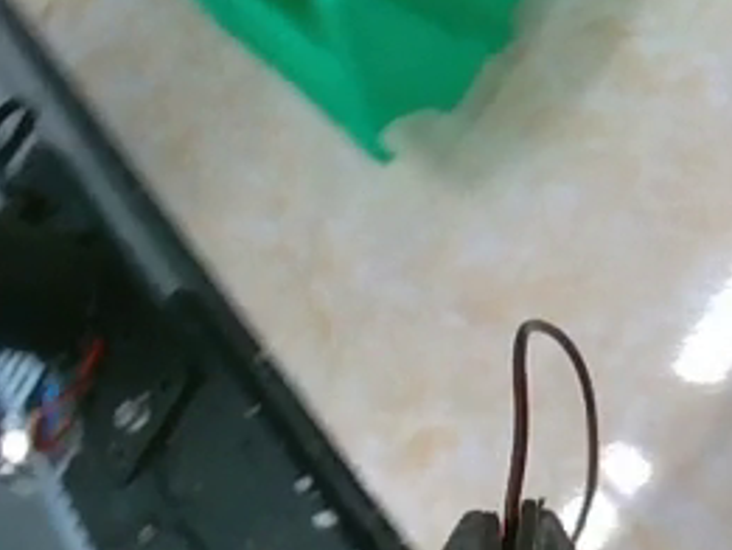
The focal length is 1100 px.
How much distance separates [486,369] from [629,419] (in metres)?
0.061

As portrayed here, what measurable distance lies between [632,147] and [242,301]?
7.64 inches

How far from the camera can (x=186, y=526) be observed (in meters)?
0.464

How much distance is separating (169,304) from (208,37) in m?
0.125

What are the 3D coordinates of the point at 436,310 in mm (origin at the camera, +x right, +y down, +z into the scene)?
(26, 13, 395)

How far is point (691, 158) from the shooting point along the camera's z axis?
0.330 metres

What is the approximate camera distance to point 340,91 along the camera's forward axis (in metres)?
0.379

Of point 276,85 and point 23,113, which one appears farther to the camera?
point 23,113

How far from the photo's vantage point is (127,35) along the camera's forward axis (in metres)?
0.582

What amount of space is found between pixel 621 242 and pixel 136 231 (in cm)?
26.2

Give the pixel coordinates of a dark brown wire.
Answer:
(520, 408)

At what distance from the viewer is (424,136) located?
1.365ft

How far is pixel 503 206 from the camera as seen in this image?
38.2 cm

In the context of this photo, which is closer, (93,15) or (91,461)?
(91,461)

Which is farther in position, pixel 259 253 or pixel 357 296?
pixel 259 253

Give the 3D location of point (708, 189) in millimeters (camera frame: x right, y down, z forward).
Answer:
(103, -26, 324)

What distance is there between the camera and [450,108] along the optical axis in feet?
1.326

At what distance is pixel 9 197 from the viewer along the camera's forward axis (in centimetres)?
59.9
